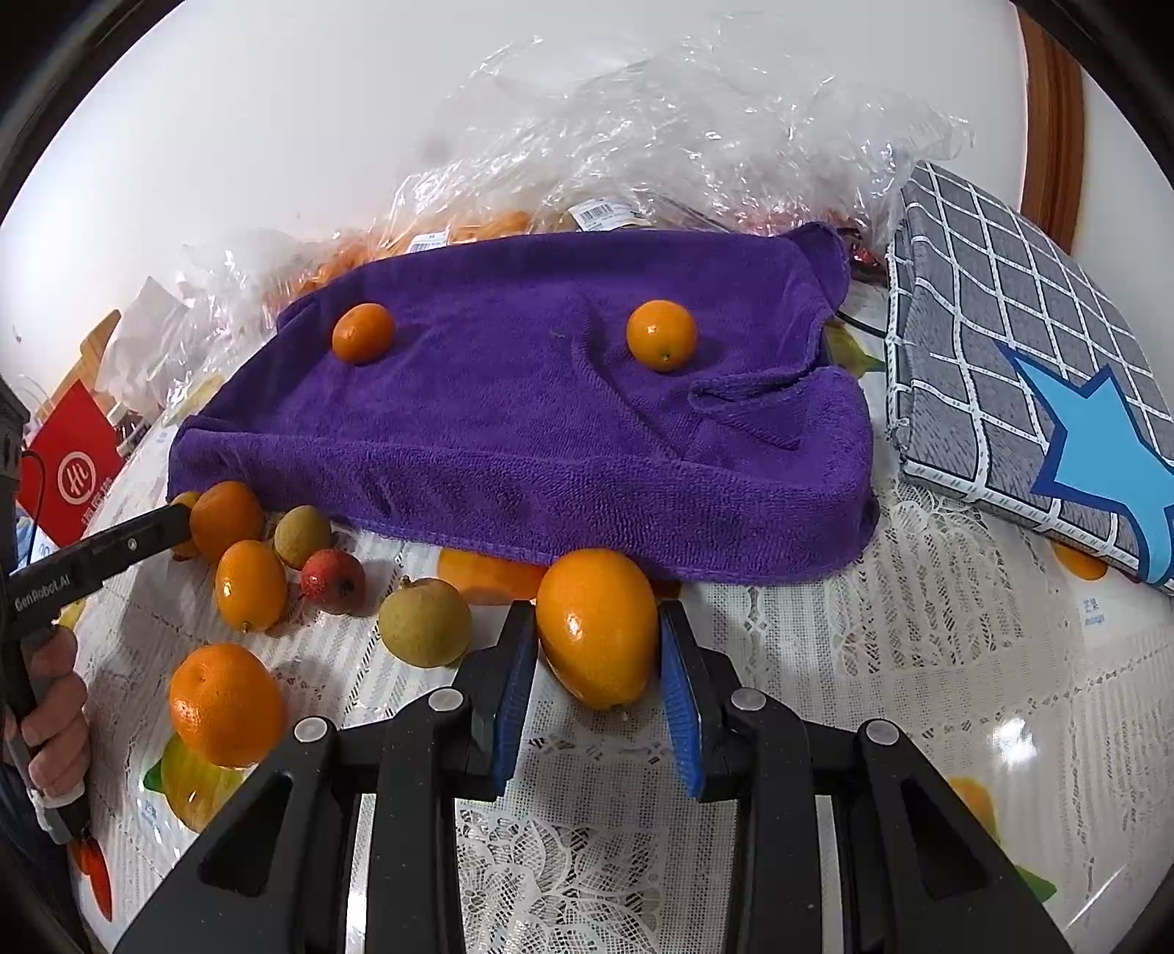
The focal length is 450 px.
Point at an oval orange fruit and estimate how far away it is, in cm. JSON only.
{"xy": [598, 624], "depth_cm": 10.0}
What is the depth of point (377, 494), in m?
0.146
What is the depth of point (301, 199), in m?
0.379
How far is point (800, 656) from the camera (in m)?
0.114
